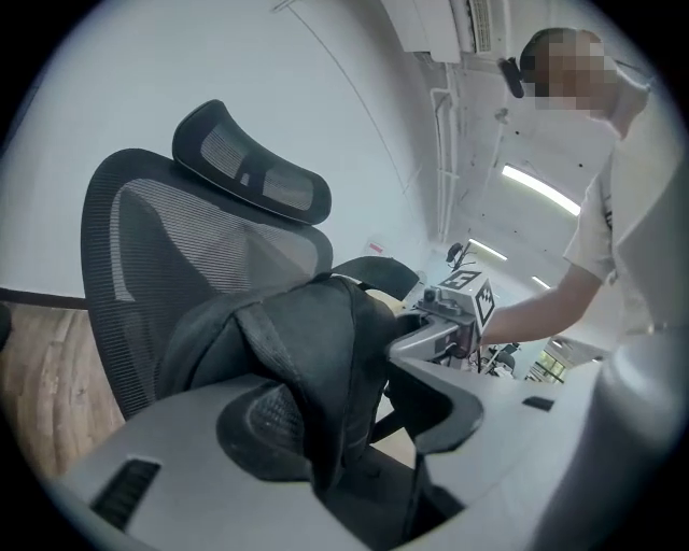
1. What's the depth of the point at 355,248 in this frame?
2182 millimeters.
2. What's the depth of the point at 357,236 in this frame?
2081 millimeters.
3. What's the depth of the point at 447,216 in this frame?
3425 millimeters.
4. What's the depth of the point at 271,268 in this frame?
338 millimeters.
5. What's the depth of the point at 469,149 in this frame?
2136 millimeters.
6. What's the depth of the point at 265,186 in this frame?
301 millimeters.
